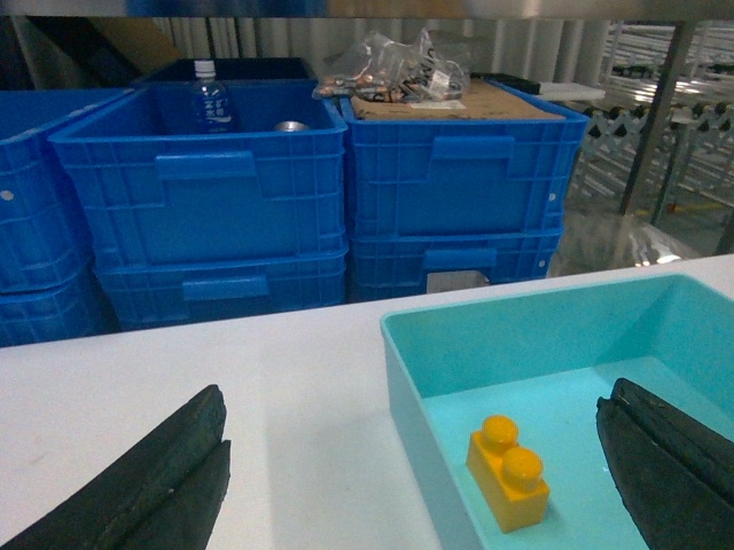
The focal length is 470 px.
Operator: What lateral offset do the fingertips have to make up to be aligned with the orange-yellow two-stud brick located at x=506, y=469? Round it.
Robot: right by 8 cm
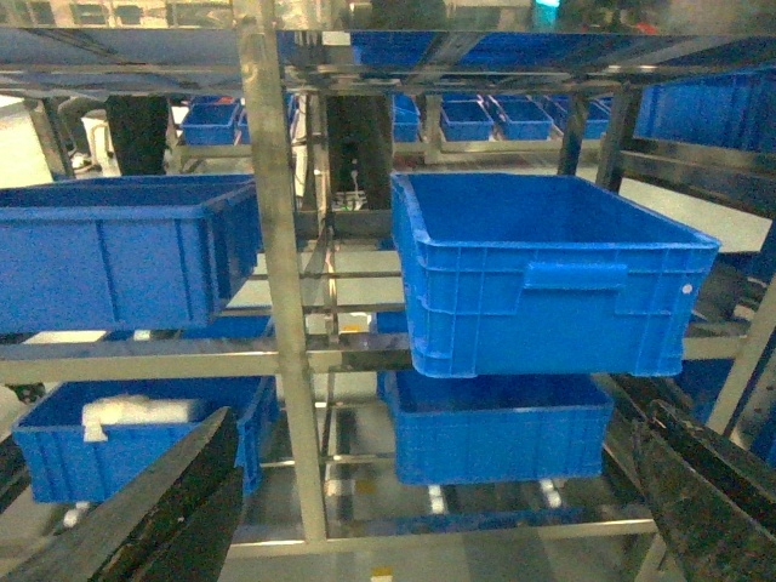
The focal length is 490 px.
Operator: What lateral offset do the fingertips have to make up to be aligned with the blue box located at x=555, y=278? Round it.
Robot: right by 15 cm
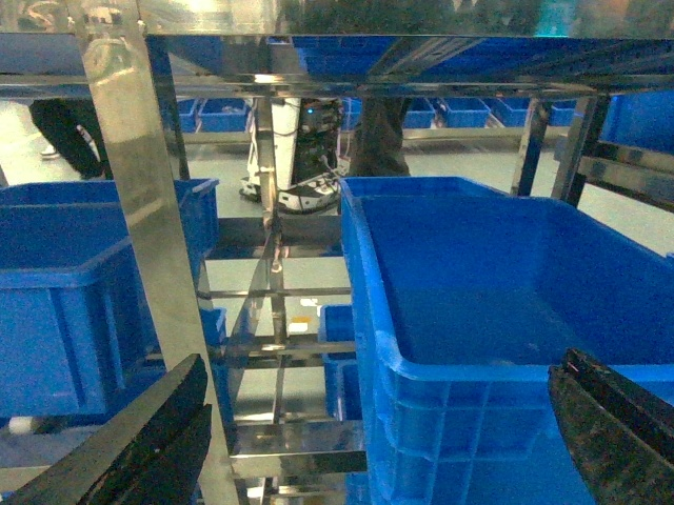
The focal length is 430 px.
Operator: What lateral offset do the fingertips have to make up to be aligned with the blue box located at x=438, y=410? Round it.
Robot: right by 5 cm
